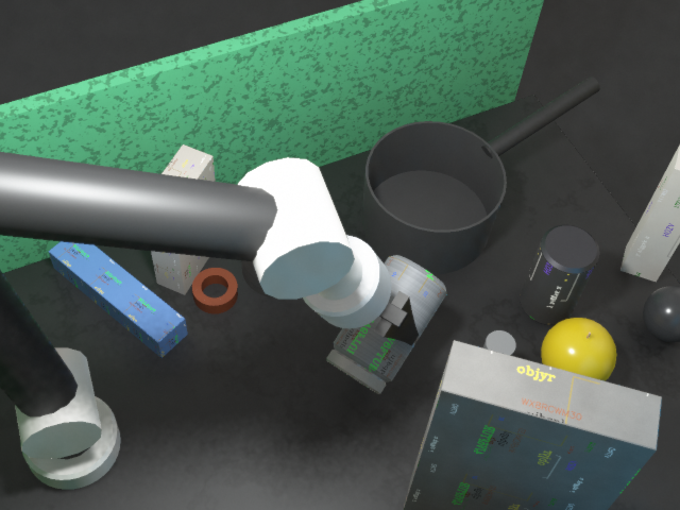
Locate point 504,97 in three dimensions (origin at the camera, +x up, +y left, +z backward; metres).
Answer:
(0.233, -0.243, -1.444)

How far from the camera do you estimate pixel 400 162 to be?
126.5 cm

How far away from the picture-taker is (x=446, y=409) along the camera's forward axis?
79.8 centimetres

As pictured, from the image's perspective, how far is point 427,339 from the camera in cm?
115.2

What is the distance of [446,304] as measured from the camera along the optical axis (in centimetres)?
118.1

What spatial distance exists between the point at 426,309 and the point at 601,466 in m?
0.287

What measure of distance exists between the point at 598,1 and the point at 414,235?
1.592 meters

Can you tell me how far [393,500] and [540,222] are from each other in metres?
0.425

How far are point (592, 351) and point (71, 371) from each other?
1.810 ft

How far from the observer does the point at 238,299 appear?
3.837 ft

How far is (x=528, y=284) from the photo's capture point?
45.06 inches

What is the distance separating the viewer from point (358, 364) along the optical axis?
102.1 centimetres

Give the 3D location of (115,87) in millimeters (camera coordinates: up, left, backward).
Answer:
(186, 249, -1082)

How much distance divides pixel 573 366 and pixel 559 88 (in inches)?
53.73

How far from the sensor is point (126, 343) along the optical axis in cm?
112.8

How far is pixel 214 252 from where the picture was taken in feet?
2.391

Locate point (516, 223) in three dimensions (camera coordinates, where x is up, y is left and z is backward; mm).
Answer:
(40, -228, -1255)
